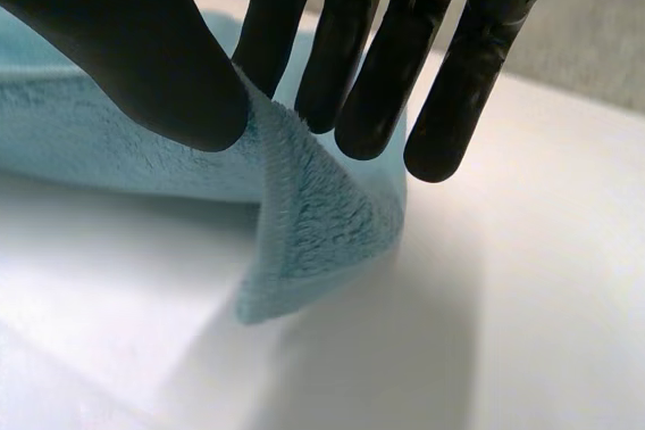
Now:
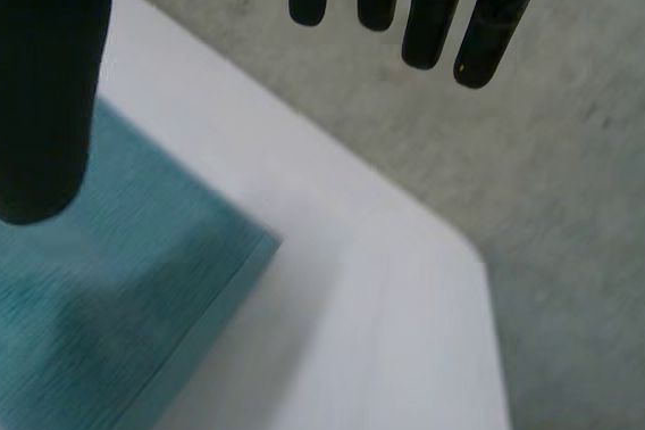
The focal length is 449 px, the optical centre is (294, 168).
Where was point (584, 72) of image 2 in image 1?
out of view
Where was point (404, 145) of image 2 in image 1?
[592, 52]
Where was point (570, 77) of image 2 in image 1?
out of view
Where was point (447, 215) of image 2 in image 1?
out of view
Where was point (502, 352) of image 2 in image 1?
out of view
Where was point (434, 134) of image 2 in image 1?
[627, 28]
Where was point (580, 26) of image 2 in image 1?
out of view
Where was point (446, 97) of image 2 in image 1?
out of view
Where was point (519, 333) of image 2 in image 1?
out of view
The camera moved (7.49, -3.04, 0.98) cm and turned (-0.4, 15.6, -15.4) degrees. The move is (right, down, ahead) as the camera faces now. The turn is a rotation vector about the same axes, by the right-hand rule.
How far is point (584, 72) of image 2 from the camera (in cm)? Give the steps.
In image 1: out of view, so can't triangulate
Depth by eye: about 48.7 cm
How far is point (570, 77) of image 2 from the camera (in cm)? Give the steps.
In image 1: out of view, so can't triangulate
Depth by eye: about 49.3 cm
